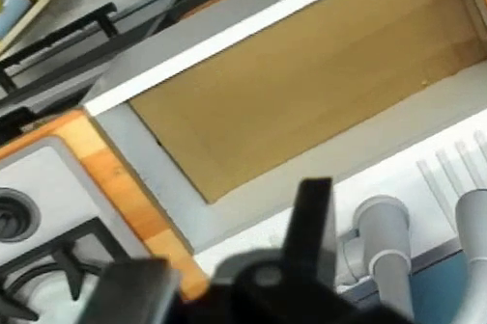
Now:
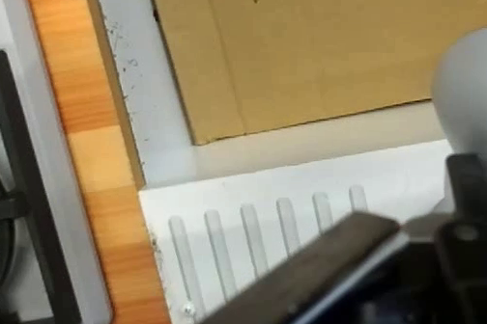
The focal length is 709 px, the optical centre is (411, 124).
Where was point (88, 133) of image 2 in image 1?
[154, 237]
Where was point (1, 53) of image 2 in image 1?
[96, 218]
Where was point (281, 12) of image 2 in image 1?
[232, 114]
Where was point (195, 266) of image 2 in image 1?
hidden
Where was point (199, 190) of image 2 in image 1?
[225, 245]
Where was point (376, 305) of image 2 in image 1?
on the gripper
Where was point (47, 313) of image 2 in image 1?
out of view
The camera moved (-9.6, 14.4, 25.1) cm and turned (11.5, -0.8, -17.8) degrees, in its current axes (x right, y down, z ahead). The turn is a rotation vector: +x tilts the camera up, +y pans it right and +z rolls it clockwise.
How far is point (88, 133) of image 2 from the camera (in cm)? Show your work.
Same point in image 1: (154, 237)
Lens distortion: small
Corrected for the turn = (154, 237) rotated by (-11.5, 0.8, 17.8) degrees = (109, 298)
Shift in y = 298 - 133 = 165 px
Pixels from centre = 298 - 124 = 174 px
Depth = (focal length * move down - pixels from centre * move ahead) / shift = (709 * 14.4 - 174 * 25.1) / 165 = (10209.6 - 4367.4) / 165 = 5842.2 / 165 = 35.4 cm
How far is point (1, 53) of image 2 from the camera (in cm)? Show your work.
Same point in image 1: (96, 218)
Lens distortion: small
Corrected for the turn = (96, 218) rotated by (-11.5, 0.8, 17.8) degrees = (61, 261)
Shift in y = 261 - 53 = 208 px
Pixels from centre = 261 - 124 = 137 px
Depth = (focal length * move down - pixels from centre * move ahead) / shift = (709 * 14.4 - 137 * 25.1) / 208 = (10209.6 - 3438.7) / 208 = 6770.9 / 208 = 32.6 cm
